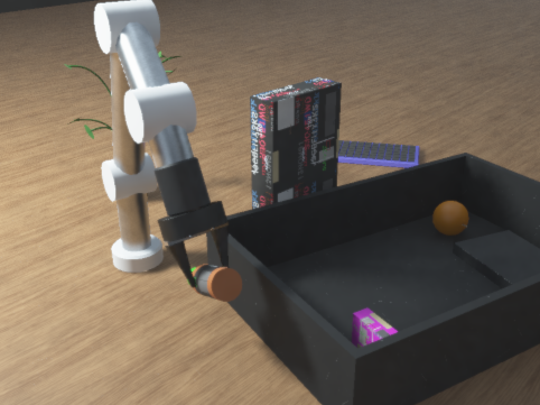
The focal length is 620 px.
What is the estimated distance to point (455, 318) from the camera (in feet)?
2.592

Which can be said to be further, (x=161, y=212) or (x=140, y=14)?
(x=161, y=212)

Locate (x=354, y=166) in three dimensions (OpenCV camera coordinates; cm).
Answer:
(21.1, -8.9, 155.1)

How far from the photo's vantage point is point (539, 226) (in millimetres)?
1171

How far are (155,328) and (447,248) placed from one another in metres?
0.567

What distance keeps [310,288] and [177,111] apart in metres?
0.411

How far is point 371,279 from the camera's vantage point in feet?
3.543

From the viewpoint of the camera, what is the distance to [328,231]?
116.4 centimetres

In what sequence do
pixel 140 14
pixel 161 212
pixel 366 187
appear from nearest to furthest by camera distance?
pixel 140 14 → pixel 366 187 → pixel 161 212

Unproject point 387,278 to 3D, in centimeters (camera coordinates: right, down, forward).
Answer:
(20.3, 13.2, 108.3)

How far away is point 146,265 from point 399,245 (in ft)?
1.564

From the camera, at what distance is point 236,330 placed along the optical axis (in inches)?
37.69

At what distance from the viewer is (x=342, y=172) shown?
1.519 metres

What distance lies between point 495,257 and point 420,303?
7.41 inches

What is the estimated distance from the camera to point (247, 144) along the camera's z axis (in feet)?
5.579

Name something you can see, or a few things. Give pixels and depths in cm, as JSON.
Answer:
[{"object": "bottle", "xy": [217, 282], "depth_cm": 79.5}, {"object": "box", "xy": [295, 140], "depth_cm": 107.7}]

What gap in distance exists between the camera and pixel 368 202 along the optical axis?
1.189 meters

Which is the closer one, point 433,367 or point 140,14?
point 433,367
